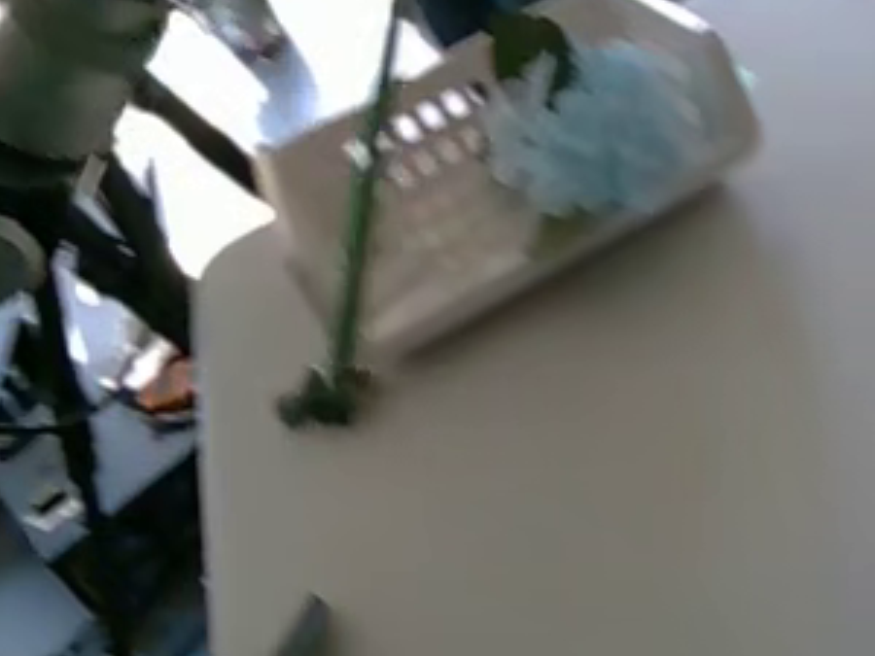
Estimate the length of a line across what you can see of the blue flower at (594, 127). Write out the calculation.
Real span ≈ 12.7 cm
Endpoints: (589, 47), (601, 210)
Apparent span = √((601 − 589)² + (210 − 47)²) = 163 px
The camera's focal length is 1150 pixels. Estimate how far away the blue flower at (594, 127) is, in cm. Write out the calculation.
Depth = focal length × real span ÷ apparent span = 1150 × 12.7 ÷ 163 = 89.6 cm
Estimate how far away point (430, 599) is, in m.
0.667
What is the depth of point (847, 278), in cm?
76.7
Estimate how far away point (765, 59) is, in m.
1.072
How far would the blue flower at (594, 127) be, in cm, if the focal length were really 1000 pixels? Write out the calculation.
Depth = focal length × real span ÷ apparent span = 1000 × 12.7 ÷ 163 = 77.9 cm
